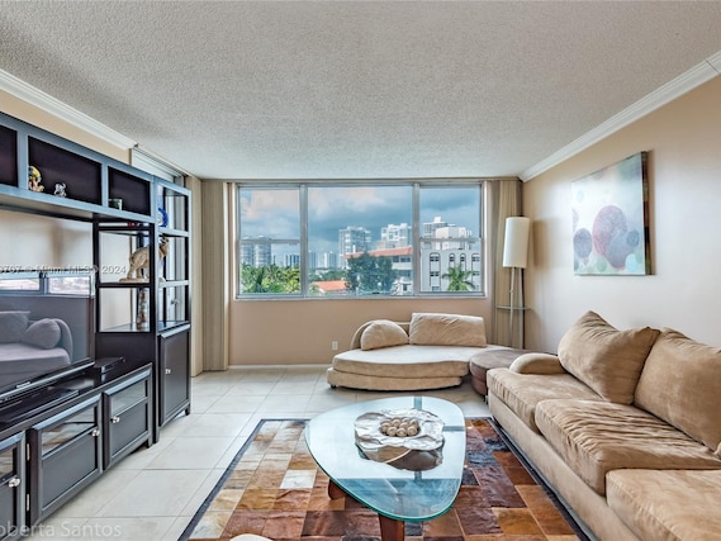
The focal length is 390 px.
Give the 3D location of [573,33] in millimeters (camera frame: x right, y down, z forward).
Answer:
(1040, -1156, 1900)

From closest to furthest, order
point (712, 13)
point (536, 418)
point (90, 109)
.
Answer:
point (712, 13)
point (536, 418)
point (90, 109)

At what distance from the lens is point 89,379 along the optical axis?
8.18 ft

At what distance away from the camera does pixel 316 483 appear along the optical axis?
2.37m

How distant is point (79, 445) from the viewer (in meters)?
2.23

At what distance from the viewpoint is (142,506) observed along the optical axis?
86.5 inches

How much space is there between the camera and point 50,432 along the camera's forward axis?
201 cm

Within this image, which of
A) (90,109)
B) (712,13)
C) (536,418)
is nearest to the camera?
(712,13)

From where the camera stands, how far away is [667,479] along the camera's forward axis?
5.18ft

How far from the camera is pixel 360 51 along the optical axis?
2075 millimetres

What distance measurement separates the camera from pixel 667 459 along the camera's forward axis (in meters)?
1.71

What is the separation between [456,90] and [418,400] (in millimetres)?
2156

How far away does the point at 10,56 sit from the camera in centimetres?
215

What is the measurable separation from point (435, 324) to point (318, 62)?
336cm

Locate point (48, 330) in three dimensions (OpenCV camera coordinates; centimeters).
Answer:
(-178, 34, 229)

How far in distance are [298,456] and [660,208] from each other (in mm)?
3032

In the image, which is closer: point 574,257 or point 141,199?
point 141,199

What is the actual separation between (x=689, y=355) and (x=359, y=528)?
1.96 m

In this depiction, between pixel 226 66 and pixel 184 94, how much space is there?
0.52 meters

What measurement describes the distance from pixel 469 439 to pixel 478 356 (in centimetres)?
127

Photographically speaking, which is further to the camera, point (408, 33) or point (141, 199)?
point (141, 199)

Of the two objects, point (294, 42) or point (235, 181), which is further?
point (235, 181)

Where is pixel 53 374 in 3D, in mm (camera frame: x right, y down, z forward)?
(-1783, 605, 2332)
